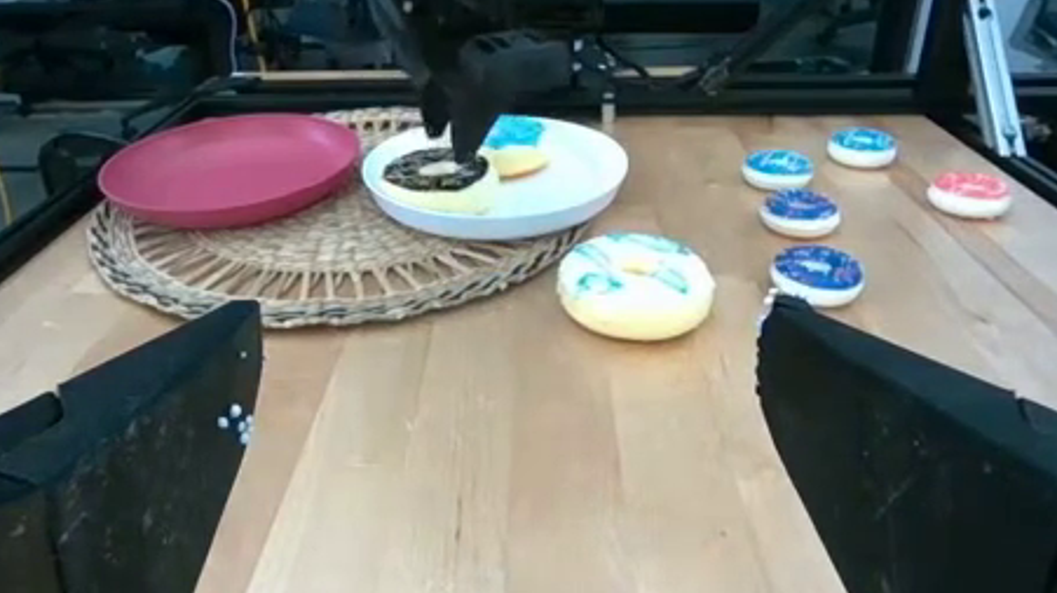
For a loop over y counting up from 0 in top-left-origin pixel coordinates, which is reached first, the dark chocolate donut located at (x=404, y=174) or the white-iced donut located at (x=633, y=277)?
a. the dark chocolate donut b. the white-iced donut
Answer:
a
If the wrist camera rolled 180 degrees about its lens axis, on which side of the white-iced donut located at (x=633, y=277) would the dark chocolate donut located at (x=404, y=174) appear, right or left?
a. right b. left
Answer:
a
